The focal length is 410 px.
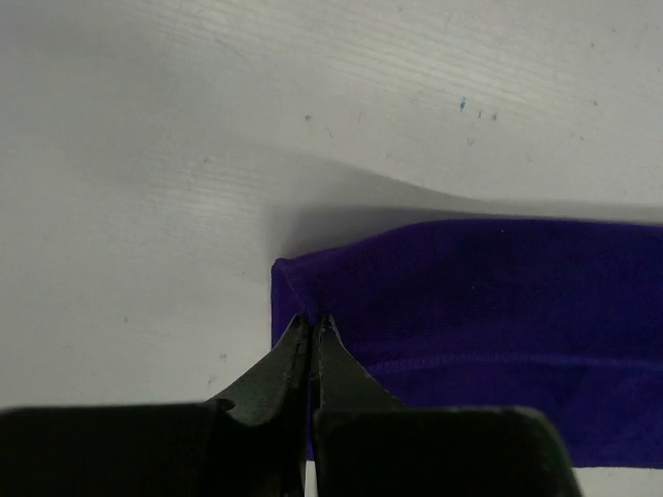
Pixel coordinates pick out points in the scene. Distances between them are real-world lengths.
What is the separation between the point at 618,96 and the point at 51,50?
0.902 ft

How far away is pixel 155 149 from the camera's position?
20.1cm

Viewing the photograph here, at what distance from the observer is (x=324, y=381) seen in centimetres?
8.5

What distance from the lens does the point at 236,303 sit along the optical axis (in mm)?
239

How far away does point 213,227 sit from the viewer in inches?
8.63

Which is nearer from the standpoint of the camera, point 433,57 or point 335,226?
point 433,57

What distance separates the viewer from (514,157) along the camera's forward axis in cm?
21.4

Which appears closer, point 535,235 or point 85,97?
point 85,97

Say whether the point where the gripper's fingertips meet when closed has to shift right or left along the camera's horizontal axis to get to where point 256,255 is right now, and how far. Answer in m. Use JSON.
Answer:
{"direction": "left", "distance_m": 0.038}

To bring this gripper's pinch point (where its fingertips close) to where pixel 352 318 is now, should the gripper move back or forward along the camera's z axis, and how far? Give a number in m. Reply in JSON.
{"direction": "forward", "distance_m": 0.048}

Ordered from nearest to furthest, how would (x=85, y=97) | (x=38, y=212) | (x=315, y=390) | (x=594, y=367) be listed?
1. (x=315, y=390)
2. (x=85, y=97)
3. (x=38, y=212)
4. (x=594, y=367)

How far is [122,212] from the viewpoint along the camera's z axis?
0.213 meters

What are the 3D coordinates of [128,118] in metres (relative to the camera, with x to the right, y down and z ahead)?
(-0.102, -0.065, 0.194)

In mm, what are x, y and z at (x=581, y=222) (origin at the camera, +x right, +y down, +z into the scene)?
(139, -17, 228)

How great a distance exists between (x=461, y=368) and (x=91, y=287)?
21.9 cm

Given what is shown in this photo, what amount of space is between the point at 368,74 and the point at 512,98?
0.243 feet

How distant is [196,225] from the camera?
21.8 cm

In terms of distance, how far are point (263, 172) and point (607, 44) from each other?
0.180 m

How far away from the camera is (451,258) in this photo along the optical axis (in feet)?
0.701

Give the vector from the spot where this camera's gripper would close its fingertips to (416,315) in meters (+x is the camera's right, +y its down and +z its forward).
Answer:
(0.049, 0.009, 0.062)

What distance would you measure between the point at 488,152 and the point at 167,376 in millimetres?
235

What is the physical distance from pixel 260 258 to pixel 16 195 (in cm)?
12.9

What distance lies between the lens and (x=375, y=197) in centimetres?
21.8

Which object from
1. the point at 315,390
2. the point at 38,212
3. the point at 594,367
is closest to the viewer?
the point at 315,390

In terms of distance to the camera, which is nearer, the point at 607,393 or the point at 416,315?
the point at 416,315

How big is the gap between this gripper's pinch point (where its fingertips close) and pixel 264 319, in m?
0.105

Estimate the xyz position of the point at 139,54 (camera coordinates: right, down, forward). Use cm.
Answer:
(-9.1, -9.1, 18.4)
